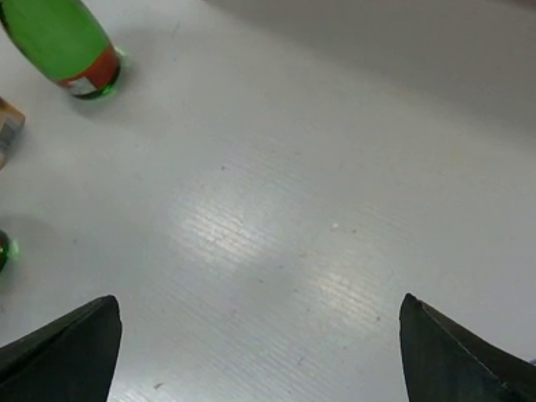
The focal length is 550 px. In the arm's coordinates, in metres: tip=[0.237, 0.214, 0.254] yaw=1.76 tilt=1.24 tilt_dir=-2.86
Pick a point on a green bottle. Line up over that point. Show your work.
Green bottle: at (46, 21)
Spot straight below the gripper: (366, 393)
Error right in the picture: about -0.224 m
Error up in the picture: about 0.279 m
Picture right, in the arm's axes = (cos(yaw), sin(yaw)) = (cos(1.76), sin(1.76)) = (-0.188, 0.982)
Picture up, in the arm's axes = (-sin(yaw), cos(yaw)) = (-0.982, -0.188)
Move = error right * picture right + error up * picture up = -0.224 * (-0.188, 0.982) + 0.279 * (-0.982, -0.188) = (-0.232, -0.272) m
Goal = tip + move = (0.237, 0.214) + (-0.232, -0.272) = (0.005, -0.058) m
Length of the move = sqrt((-0.232)^2 + (-0.272)^2) = 0.358 m
Lined up before moving (within 0.02 m)? 0.358 >= 0.02, so no
